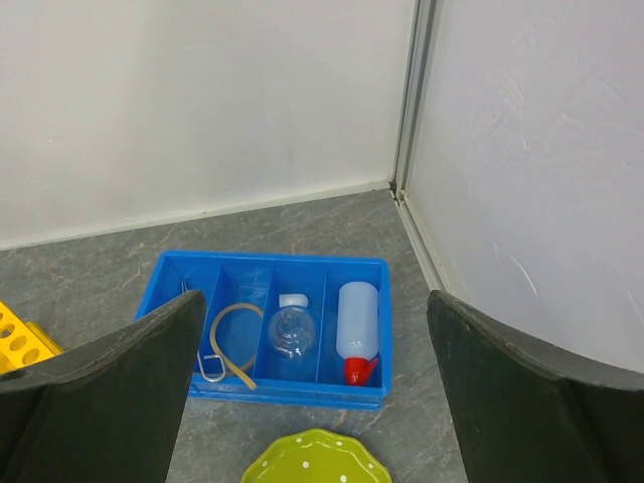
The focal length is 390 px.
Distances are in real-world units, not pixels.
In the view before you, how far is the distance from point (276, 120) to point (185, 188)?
0.22m

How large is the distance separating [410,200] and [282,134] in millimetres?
280

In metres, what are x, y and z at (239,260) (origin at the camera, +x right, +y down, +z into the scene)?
(-0.121, 0.027, 0.597)

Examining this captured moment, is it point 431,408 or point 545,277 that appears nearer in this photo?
point 545,277

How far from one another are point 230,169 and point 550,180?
521mm

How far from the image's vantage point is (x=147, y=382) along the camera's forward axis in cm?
9.9

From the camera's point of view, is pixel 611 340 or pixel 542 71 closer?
pixel 611 340

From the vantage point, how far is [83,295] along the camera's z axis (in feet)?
2.18

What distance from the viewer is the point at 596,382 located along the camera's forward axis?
6.0 cm

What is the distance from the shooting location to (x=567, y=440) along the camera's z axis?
0.217ft

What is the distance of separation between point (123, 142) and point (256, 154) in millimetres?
218

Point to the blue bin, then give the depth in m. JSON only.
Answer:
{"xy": [272, 261], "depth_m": 0.589}

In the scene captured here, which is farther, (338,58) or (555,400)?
(338,58)

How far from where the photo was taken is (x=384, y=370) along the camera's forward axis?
476 mm

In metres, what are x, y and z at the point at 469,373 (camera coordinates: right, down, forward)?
(0.041, 0.036, 0.107)

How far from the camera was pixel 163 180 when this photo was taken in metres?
0.71

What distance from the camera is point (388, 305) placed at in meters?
0.54

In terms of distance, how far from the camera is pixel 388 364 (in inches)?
18.96
